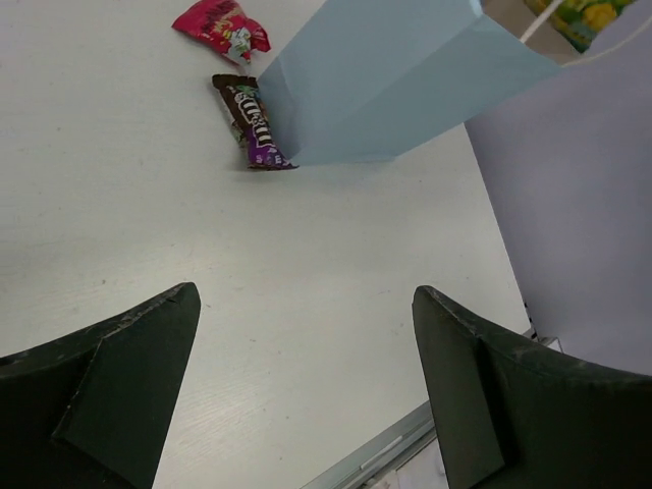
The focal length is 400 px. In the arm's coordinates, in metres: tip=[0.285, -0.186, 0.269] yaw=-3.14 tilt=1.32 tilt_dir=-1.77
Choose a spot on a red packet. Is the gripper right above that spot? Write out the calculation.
Red packet: pixel (222, 25)
Going straight down, the gripper lands at: (134, 351)
Offset right in the picture ~ 0.024 m
Offset up in the picture ~ 0.348 m
Picture right, in the arm's axes = (cos(yaw), sin(yaw)) = (cos(-3.14), sin(-3.14)) = (-1.000, -0.002)
Picture up, in the arm's axes = (-sin(yaw), cos(yaw)) = (0.002, -1.000)
Move = offset right * picture right + offset up * picture up = 0.024 * (-1.000, -0.002) + 0.348 * (0.002, -1.000) = (-0.023, -0.348) m
Target = tip + move = (0.285, -0.186) + (-0.023, -0.348) = (0.262, -0.534) m
Length of the move = sqrt((-0.023)**2 + (-0.348)**2) = 0.349 m
Lined up (within 0.02 m)? 0.349 >= 0.02, so no
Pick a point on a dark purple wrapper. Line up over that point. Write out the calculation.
Dark purple wrapper: pixel (250, 120)
Going straight down, the gripper lands at: (134, 351)
Offset right in the picture ~ 0.068 m
Offset up in the picture ~ 0.244 m
Picture right, in the arm's axes = (cos(yaw), sin(yaw)) = (cos(-3.14), sin(-3.14)) = (-1.000, -0.002)
Picture up, in the arm's axes = (-sin(yaw), cos(yaw)) = (0.002, -1.000)
Move = offset right * picture right + offset up * picture up = 0.068 * (-1.000, -0.002) + 0.244 * (0.002, -1.000) = (-0.068, -0.244) m
Target = tip + move = (0.285, -0.186) + (-0.068, -0.244) = (0.217, -0.430) m
Length of the move = sqrt((-0.068)**2 + (-0.244)**2) = 0.253 m
Lined up before the move (within 0.02 m)? 0.253 >= 0.02, so no
